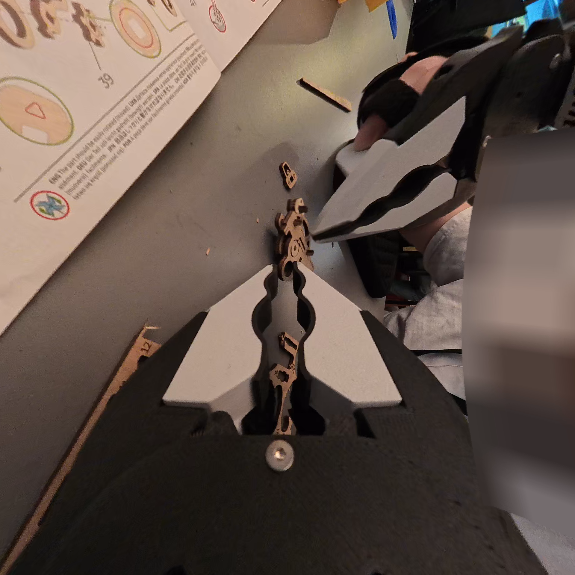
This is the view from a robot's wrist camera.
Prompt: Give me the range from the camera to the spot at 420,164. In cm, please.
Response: Approx. 13.8 cm.

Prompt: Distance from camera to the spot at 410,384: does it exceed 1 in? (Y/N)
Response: Y.

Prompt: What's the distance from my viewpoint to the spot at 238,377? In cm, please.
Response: Approx. 7.0 cm.

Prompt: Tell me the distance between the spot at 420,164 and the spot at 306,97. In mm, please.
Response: Approx. 117 mm.

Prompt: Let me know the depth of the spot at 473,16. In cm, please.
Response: Approx. 135.0 cm.

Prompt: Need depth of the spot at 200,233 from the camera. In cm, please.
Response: Approx. 11.5 cm.

